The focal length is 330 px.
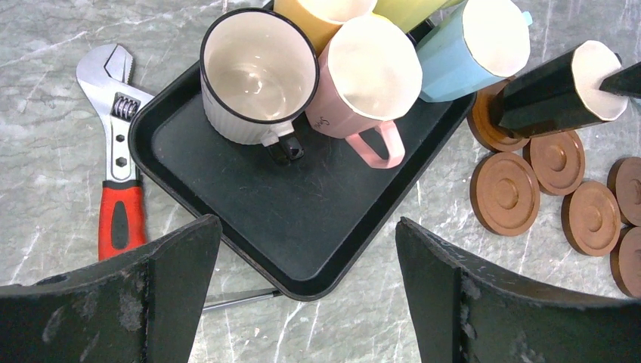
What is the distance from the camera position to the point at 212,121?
29.7 cm

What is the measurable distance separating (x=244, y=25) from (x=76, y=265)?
9.57 inches

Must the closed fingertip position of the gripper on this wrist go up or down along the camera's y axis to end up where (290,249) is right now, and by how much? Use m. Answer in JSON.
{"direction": "down", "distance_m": 0.049}

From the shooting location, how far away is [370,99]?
265 mm

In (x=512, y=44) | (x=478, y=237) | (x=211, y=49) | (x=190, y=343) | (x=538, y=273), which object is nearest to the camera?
(x=190, y=343)

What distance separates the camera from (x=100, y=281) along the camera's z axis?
0.236 feet

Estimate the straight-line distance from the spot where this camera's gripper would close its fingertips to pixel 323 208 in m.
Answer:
0.199

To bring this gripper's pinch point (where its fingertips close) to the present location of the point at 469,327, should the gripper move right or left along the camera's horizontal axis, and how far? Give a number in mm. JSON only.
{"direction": "right", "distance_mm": 42}

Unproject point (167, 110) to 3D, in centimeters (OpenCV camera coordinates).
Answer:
(-14.0, -6.8, 29.9)

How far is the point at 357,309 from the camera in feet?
1.155

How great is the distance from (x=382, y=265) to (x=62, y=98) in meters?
0.349

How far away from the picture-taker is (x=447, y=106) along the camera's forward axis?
41.2 cm

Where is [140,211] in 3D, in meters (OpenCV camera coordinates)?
(-0.157, 0.024, 0.285)

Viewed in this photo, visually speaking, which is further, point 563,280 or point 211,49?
point 563,280

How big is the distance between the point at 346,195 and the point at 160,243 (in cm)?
26.6

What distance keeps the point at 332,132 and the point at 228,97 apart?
10.5 centimetres

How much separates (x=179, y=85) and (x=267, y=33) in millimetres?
95

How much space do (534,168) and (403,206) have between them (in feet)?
0.686

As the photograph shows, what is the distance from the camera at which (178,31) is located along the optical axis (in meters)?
0.318

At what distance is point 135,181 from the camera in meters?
0.284

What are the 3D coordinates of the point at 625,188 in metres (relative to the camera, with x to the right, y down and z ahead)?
(0.474, 0.008, 0.500)

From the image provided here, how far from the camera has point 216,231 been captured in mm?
146

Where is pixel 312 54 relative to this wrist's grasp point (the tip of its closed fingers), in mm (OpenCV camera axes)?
(1, -117, 104)

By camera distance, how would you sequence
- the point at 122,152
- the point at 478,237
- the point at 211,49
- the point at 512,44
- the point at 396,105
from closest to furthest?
the point at 211,49
the point at 396,105
the point at 122,152
the point at 512,44
the point at 478,237

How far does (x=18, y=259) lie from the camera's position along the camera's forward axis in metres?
0.262

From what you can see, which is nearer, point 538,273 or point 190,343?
point 190,343
